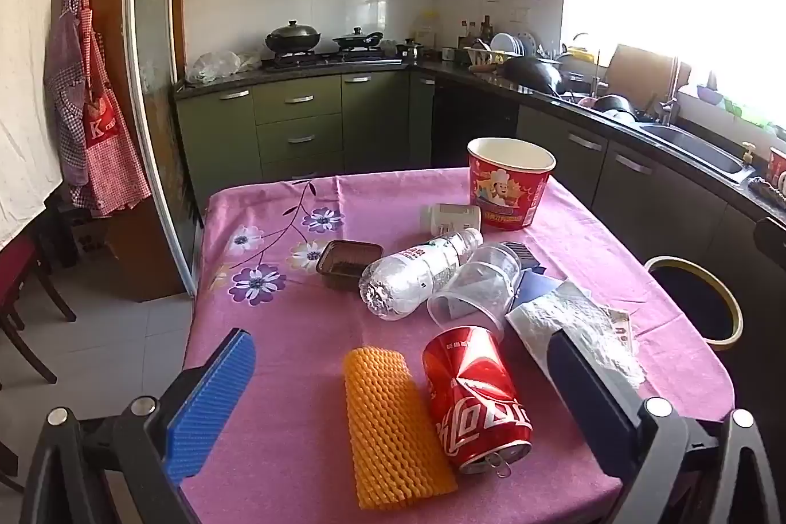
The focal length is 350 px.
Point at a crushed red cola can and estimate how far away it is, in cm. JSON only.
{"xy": [473, 404], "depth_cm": 21.4}
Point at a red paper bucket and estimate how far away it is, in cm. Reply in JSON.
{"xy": [508, 180], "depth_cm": 46.4}
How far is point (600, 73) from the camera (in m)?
1.288
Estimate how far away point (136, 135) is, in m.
0.935
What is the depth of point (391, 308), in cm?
33.7
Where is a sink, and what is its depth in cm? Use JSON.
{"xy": [695, 145], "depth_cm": 88.3}
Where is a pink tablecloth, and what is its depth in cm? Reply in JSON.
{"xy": [288, 347], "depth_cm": 32.6}
